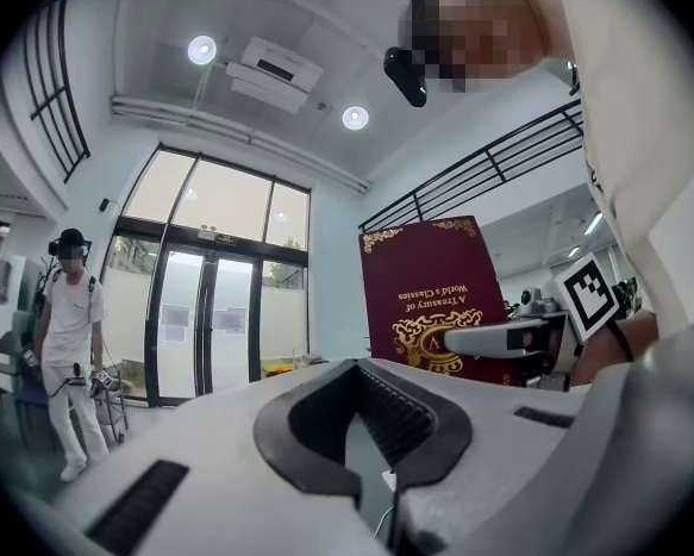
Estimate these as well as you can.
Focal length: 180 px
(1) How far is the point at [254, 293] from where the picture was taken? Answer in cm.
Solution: 287.9 centimetres.
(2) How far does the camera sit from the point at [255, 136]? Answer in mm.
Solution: 2745 millimetres.
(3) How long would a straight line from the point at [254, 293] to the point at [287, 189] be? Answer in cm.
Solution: 248.6 centimetres.
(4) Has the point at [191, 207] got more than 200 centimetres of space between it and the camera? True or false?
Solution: True.
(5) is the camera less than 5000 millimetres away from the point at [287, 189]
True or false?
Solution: True.
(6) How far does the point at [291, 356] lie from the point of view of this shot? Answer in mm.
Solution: 3037 millimetres.
